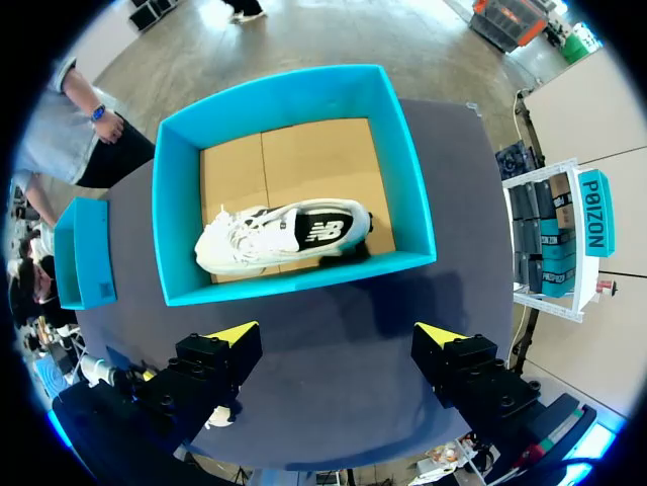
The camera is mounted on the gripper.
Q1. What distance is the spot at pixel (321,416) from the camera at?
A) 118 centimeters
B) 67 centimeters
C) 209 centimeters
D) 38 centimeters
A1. D)

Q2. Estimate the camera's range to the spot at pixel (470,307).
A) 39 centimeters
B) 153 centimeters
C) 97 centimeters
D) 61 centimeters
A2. A)

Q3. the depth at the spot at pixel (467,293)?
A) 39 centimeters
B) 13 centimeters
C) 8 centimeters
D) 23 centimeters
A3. A)

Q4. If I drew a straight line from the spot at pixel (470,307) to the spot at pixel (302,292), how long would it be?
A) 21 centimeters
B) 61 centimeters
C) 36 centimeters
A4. C)

